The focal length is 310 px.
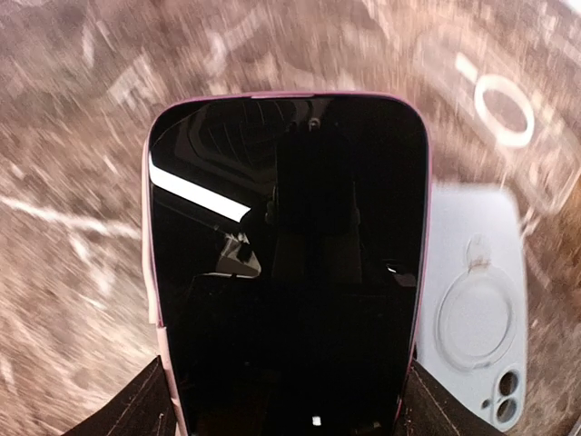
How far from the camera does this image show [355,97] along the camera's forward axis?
7.1 cm

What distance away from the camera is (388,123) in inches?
2.78

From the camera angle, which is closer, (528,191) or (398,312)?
(398,312)

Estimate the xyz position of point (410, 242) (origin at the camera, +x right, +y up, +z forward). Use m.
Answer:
(0.031, -0.006, 0.071)

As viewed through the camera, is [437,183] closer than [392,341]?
No

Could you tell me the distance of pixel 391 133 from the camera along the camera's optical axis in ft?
0.232

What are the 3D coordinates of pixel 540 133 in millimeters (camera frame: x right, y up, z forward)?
(197, 65, 175)

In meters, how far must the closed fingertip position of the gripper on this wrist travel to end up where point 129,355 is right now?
0.109

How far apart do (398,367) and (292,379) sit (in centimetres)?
2.8

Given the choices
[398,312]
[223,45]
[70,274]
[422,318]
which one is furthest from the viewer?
[223,45]

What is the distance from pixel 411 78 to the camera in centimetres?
18.4

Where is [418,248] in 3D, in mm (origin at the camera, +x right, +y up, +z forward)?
(33, -7, 71)

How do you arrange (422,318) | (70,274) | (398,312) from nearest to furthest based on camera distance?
1. (398,312)
2. (422,318)
3. (70,274)

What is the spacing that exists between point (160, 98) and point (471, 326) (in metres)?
0.233

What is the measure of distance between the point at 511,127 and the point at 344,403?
214 millimetres

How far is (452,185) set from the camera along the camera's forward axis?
0.168 metres

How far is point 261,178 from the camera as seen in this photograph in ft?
0.243

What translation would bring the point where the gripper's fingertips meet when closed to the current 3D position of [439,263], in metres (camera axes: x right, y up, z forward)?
(0.082, 0.028, 0.054)

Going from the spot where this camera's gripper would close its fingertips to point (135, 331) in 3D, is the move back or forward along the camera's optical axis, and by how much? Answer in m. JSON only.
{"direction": "forward", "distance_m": 0.062}

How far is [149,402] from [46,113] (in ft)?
0.775

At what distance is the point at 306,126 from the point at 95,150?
0.170 metres

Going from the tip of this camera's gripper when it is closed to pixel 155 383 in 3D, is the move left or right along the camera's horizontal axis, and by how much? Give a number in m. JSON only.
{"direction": "left", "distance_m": 0.034}

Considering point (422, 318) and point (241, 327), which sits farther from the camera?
point (422, 318)

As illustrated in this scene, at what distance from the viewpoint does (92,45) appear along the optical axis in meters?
0.201

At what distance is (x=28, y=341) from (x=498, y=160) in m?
0.343

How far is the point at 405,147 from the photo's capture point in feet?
0.231

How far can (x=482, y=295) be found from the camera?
143mm
